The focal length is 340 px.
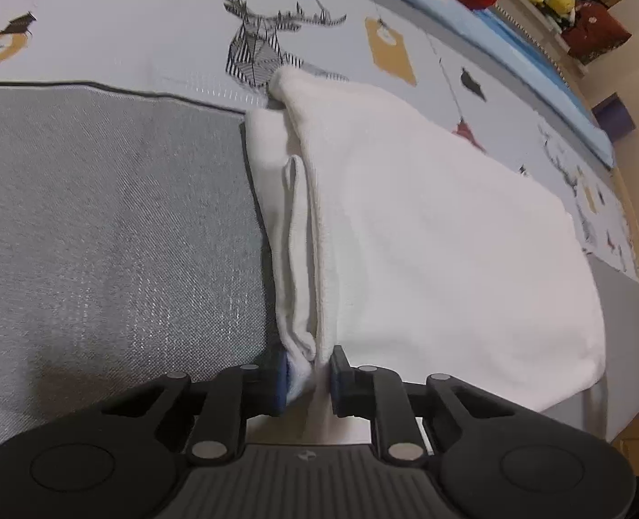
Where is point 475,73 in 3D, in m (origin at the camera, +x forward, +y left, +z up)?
(0.462, -0.268, 0.319)

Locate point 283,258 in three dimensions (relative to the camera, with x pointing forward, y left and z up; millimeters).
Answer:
(174, 19, 1)

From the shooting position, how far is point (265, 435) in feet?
0.485

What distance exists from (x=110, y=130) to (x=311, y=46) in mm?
206

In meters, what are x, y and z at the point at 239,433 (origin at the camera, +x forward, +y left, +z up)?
(0.065, 0.017, -0.038)

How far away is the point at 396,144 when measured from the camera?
237mm

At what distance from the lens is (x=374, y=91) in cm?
25.2

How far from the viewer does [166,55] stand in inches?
7.90

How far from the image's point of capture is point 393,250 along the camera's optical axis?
199 millimetres

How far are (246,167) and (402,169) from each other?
0.354 feet

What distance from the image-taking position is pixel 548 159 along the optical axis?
0.495 meters

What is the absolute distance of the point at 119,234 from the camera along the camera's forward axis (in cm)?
15.4

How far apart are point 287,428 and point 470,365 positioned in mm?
135

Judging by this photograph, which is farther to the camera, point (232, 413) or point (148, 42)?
point (148, 42)

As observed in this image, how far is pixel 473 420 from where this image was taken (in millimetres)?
66

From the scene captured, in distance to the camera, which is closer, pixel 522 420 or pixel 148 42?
pixel 522 420

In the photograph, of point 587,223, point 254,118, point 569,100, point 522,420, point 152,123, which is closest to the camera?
point 522,420

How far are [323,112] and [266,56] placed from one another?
9.0 cm

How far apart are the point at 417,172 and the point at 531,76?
73.2cm

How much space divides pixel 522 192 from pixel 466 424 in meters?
0.296

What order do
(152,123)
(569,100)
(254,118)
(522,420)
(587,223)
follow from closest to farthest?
(522,420), (152,123), (254,118), (587,223), (569,100)

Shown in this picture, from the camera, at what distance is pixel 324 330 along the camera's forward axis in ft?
0.504

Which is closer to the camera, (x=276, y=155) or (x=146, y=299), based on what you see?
(x=146, y=299)
